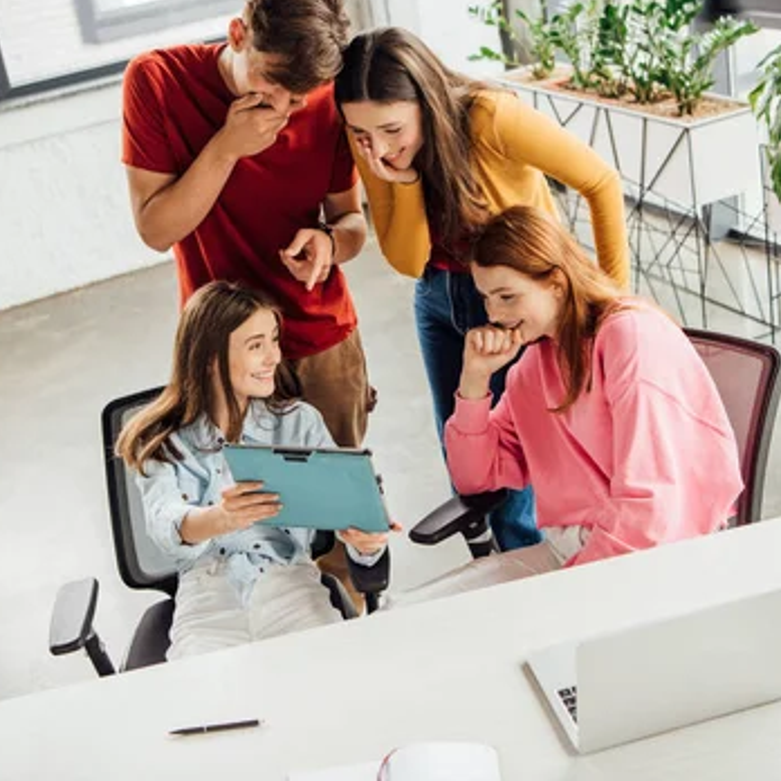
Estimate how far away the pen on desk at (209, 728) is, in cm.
159.5
